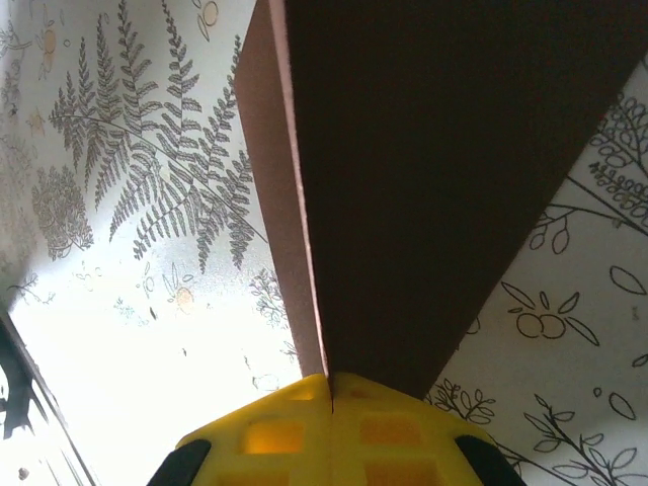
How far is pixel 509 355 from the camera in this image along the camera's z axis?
8.4cm

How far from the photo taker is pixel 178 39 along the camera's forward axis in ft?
0.448

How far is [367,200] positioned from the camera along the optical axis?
91 mm

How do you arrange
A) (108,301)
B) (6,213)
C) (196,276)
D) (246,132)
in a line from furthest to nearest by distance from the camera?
1. (6,213)
2. (108,301)
3. (196,276)
4. (246,132)

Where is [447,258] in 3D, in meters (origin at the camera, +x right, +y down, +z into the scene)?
(0.026, 0.004, 0.087)

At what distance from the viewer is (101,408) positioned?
205 mm

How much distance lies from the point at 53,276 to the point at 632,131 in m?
0.266

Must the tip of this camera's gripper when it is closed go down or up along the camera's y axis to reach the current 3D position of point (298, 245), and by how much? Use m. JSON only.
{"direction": "up", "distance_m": 0.035}

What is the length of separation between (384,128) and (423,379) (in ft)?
0.196

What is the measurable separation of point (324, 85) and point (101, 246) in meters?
0.147

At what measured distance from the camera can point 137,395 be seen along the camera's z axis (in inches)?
7.14

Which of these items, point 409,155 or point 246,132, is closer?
point 409,155

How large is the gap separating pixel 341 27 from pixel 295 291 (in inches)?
2.69

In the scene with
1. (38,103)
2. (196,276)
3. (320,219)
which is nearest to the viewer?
(320,219)

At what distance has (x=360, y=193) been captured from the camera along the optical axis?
0.092 metres

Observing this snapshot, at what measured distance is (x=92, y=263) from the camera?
7.63 inches

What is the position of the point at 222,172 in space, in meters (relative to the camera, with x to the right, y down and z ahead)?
(-0.035, -0.023, 0.130)

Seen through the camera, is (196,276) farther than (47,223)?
No

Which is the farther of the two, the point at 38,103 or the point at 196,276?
the point at 38,103

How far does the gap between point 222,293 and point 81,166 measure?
112 mm

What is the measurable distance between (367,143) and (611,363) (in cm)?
6.5

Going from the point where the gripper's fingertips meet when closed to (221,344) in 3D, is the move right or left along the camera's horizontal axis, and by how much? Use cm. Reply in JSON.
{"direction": "left", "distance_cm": 3.9}

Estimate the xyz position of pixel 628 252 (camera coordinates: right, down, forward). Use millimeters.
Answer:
(54, 2, 70)

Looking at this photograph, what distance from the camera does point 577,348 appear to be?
0.249 ft

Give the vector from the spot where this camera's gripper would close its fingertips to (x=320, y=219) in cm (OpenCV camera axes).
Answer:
(-0.3, -4.1, 0.6)

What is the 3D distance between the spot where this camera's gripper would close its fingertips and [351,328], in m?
0.016

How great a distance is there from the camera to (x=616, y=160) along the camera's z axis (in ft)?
0.228
